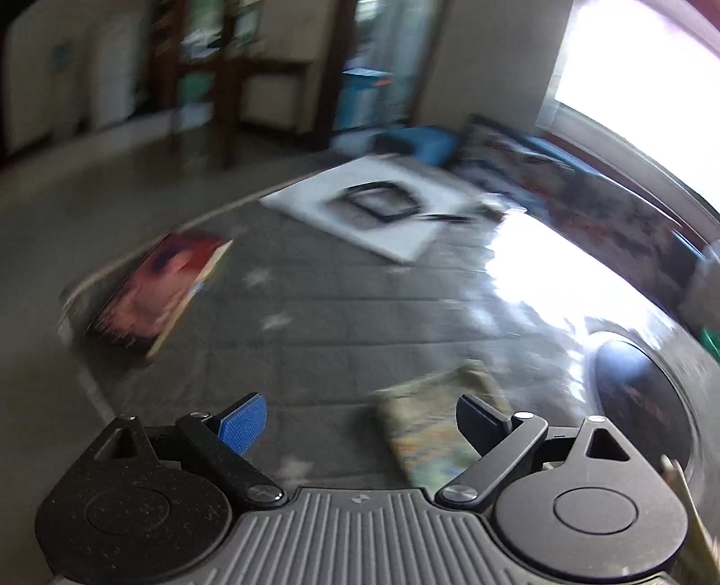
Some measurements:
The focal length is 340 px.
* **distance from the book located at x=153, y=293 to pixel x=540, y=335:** 407 millimetres.
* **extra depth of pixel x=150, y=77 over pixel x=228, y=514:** 2089 millimetres.
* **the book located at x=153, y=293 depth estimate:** 254 millimetres.
